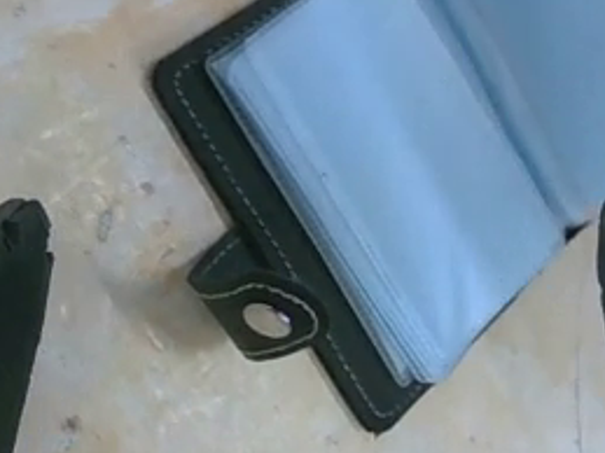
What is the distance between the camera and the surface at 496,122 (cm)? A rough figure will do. Depth: 27 cm.
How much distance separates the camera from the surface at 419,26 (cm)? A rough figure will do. Looks like 26 cm.
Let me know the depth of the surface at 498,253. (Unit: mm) Roughly 266 mm from the viewpoint.
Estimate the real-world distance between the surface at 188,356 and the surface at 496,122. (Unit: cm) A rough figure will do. About 10 cm, straight-line.
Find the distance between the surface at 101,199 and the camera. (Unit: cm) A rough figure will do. That's 22 cm.
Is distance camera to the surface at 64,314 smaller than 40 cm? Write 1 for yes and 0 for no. 1
